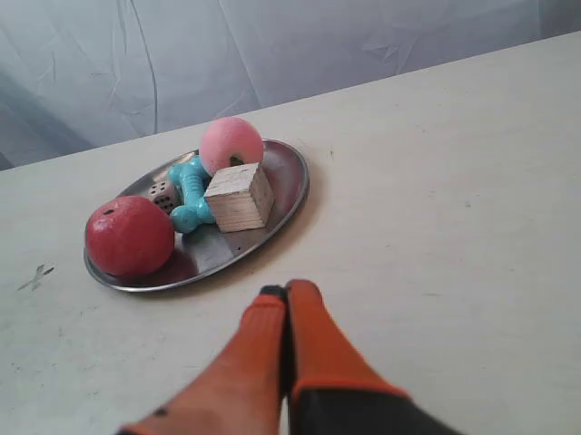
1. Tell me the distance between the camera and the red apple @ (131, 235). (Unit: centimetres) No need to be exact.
Roughly 42 cm.
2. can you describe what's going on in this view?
a round metal plate sits on a pale tabletop with a few small objects gathered on it, including a red apple, a pink ball, a wooden block and a turquoise bone. orange gripper fingers poke in from the bottom, and a pale sheet hangs behind the table. the rest of the table is mostly clear.
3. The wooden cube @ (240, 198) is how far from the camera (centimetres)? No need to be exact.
Roughly 43 cm.
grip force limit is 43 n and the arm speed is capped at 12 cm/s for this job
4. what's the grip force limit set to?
43 n
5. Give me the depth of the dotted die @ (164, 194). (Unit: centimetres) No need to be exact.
Roughly 55 cm.
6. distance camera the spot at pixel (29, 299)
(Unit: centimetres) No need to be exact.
Roughly 49 cm.
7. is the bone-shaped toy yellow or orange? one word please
turquoise
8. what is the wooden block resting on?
the round metal plate
